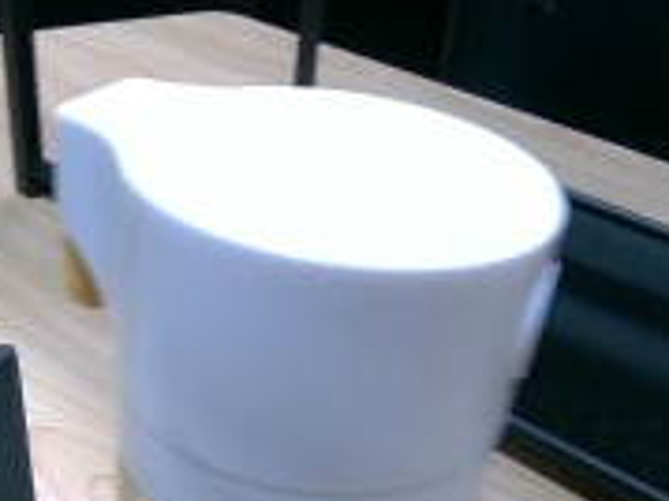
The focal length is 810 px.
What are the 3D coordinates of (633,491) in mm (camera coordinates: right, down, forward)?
(110, 89, 290)

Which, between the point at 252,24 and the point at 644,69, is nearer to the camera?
the point at 252,24

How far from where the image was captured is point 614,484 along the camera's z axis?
0.961ft

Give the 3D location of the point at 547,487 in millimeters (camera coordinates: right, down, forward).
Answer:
(80, 89, 295)

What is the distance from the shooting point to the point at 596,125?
7.689ft

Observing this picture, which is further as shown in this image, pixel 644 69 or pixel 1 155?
pixel 644 69

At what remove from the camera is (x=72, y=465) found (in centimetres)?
27.2

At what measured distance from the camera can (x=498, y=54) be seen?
1878 mm

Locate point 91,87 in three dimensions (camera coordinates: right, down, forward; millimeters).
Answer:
(-175, -116, 600)

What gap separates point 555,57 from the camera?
2.047 meters

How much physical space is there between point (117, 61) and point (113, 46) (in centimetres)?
4.5

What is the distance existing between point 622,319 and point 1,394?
345 millimetres

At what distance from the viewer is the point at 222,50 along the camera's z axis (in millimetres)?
737

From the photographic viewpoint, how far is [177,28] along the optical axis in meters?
0.777

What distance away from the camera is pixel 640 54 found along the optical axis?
220.5 cm

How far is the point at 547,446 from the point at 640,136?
2115 millimetres

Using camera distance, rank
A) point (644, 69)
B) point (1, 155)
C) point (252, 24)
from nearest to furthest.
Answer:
point (1, 155)
point (252, 24)
point (644, 69)

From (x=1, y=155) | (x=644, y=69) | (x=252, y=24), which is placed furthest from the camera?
(x=644, y=69)

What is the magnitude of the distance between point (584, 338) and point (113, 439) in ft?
0.686

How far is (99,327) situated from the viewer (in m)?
0.344

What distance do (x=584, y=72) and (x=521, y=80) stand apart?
12.62 inches

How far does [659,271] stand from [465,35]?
1.467 metres
